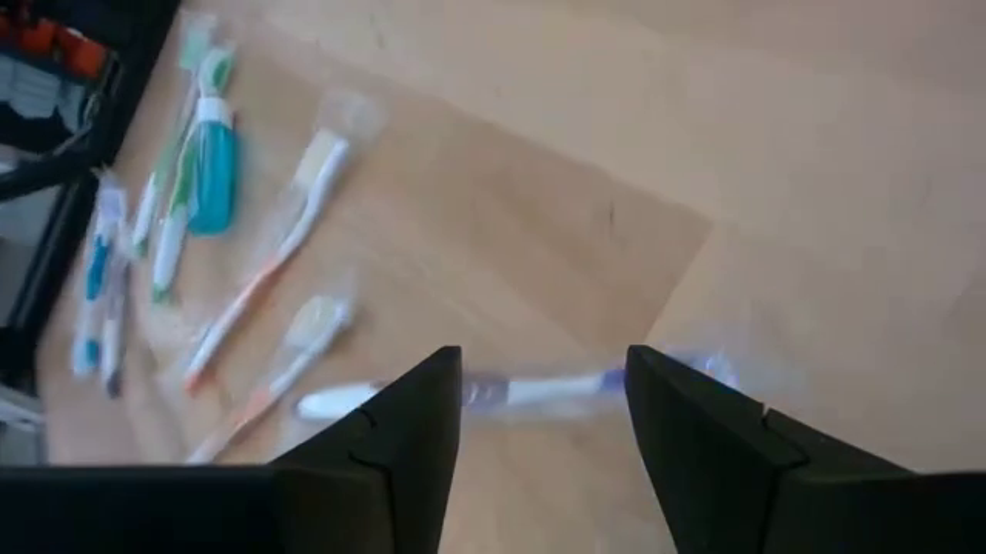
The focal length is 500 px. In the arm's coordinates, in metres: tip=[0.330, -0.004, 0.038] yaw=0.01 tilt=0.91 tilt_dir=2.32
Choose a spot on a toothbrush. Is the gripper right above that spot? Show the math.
Toothbrush: pixel (327, 154)
Going straight down, the gripper lands at: (627, 372)
Error right in the picture: about -0.142 m
Error up in the picture: about 0.111 m
Picture right, in the arm's axes = (cos(yaw), sin(yaw)) = (cos(0.01), sin(0.01)) = (1.000, 0.010)
Picture up, in the arm's axes = (-sin(yaw), cos(yaw)) = (-0.010, 1.000)
Move = error right * picture right + error up * picture up = -0.142 * (1.000, 0.010) + 0.111 * (-0.010, 1.000) = (-0.143, 0.110) m
Goal = tip + move = (0.330, -0.004) + (-0.143, 0.110) = (0.187, 0.106) m
Length of the move = sqrt((-0.143)^2 + 0.110^2) = 0.180 m
Lined up (within 0.02 m)? 0.180 >= 0.02, so no
